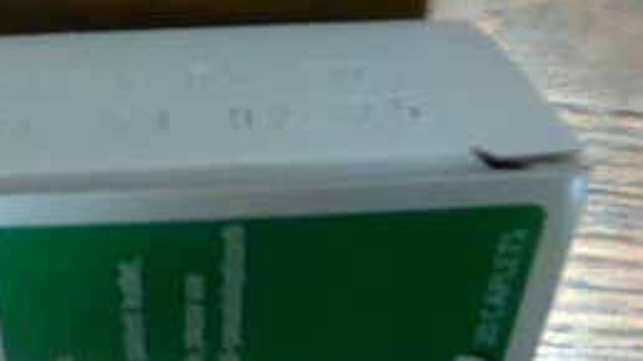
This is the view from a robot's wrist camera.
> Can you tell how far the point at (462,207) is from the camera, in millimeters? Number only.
53
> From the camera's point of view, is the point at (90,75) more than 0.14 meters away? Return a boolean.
False
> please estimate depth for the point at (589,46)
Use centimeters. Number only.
7.9
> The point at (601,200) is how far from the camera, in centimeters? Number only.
8.9
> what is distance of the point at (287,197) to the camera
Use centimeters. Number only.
5.1
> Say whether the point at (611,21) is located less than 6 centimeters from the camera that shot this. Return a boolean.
False
